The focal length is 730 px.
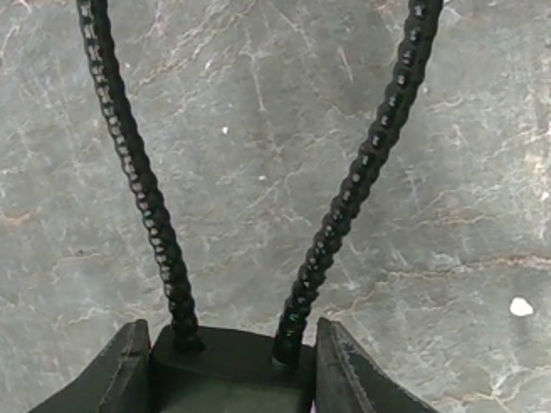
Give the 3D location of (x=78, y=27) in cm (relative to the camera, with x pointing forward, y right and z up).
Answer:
(34.7, -9.4, 8.5)

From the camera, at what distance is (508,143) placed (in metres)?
0.230

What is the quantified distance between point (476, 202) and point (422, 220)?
0.070 ft

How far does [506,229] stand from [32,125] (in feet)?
0.857

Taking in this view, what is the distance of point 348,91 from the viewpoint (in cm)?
26.2

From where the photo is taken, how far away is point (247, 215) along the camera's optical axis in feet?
1.007

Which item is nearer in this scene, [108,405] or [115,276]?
[108,405]

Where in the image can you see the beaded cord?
(113,101)

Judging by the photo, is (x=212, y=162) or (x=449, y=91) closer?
(x=449, y=91)

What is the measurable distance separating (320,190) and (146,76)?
0.101 meters

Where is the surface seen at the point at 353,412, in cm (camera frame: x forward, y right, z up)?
(9.6, 1.0, -2.7)

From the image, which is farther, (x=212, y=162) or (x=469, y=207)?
(x=212, y=162)

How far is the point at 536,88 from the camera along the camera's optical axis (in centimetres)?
22.1

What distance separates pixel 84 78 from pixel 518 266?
0.727 feet

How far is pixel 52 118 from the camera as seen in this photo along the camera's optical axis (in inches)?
14.87

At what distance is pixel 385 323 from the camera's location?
27.5cm

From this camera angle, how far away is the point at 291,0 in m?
0.268

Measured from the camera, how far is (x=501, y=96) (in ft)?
0.748
